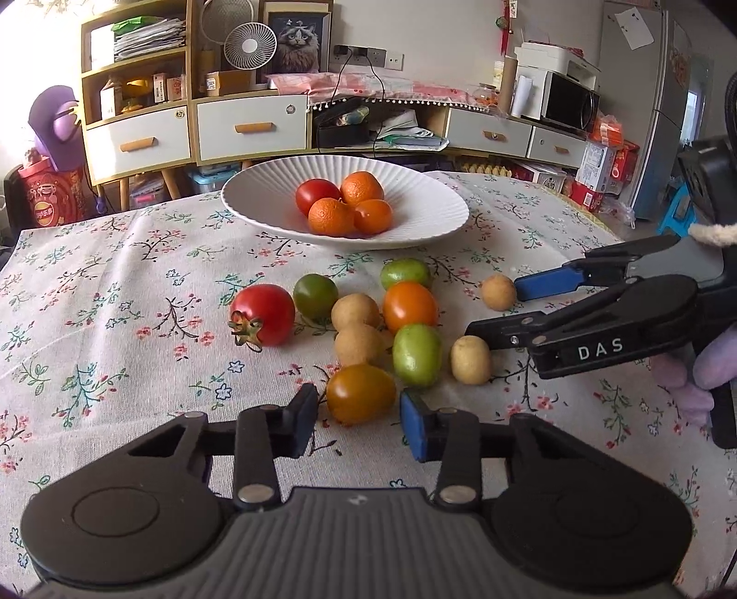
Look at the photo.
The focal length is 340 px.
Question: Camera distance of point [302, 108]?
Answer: Roughly 0.958 m

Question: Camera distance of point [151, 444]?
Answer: Roughly 0.075 m

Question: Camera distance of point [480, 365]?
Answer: Roughly 0.165 m

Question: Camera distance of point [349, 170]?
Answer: Roughly 0.348 m

